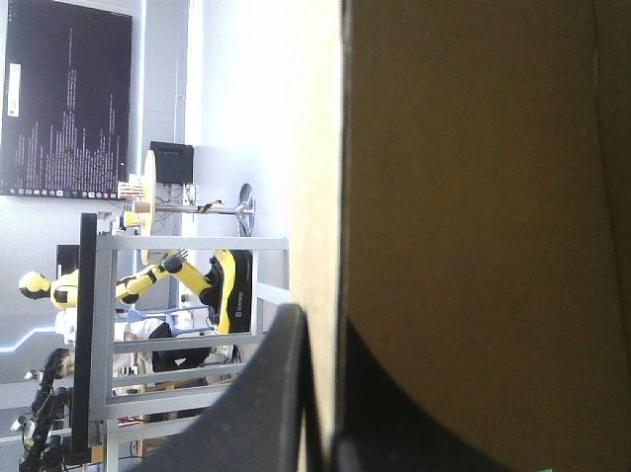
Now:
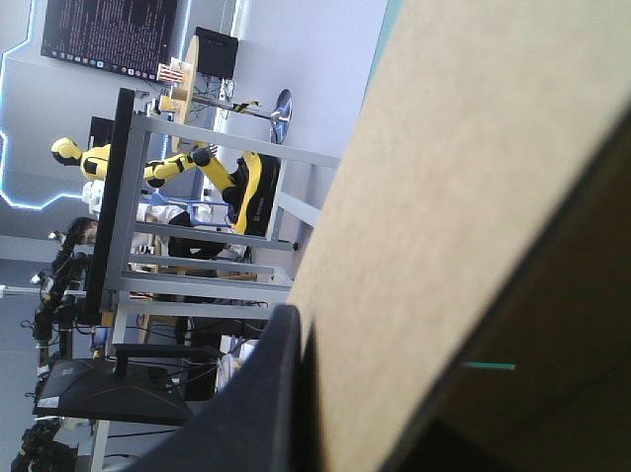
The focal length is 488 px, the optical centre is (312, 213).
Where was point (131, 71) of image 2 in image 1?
[91, 194]
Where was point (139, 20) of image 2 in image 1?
[94, 145]
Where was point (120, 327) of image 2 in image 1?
[112, 459]
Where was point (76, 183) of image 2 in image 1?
[48, 315]
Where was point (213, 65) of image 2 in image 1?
[172, 174]
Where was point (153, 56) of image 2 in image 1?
[112, 176]
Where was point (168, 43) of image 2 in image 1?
[125, 162]
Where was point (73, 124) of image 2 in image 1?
[39, 257]
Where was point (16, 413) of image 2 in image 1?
out of view
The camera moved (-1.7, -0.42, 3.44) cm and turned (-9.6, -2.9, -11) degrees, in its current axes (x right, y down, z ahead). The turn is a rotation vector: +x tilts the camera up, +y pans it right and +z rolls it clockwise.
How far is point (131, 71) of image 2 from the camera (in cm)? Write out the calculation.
In image 1: (91, 194)
Lens distortion: small
Without the rotation = (91, 194) rotated by (9.6, 2.9, 11) degrees = (130, 72)
Shift in x = 130 - 131 = -1 px, too small to triangulate
Depth ~ 452.2 cm
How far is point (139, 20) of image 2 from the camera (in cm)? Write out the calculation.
In image 1: (94, 145)
Lens distortion: small
Without the rotation = (94, 145) rotated by (9.6, 2.9, 11) degrees = (139, 22)
Shift in y = 22 - 20 = 2 px, too small to triangulate
Depth ~ 446.1 cm
